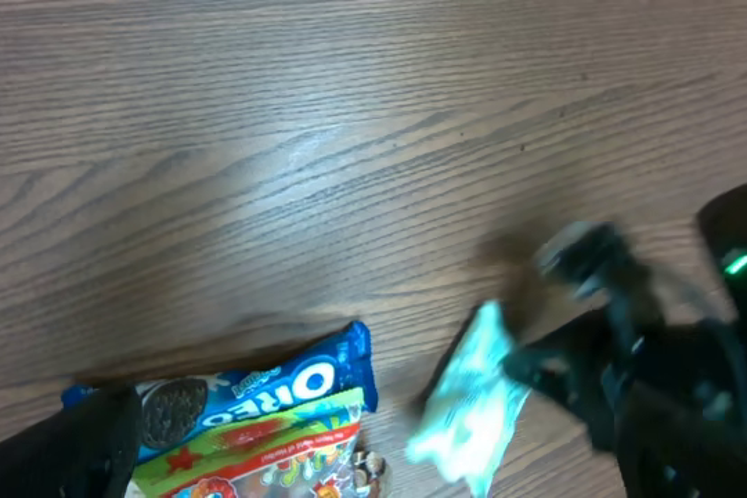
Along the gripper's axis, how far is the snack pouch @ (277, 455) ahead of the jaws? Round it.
Approx. 0.11 m
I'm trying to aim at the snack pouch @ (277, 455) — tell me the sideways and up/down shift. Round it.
0.06 m to the left, then 0.15 m down
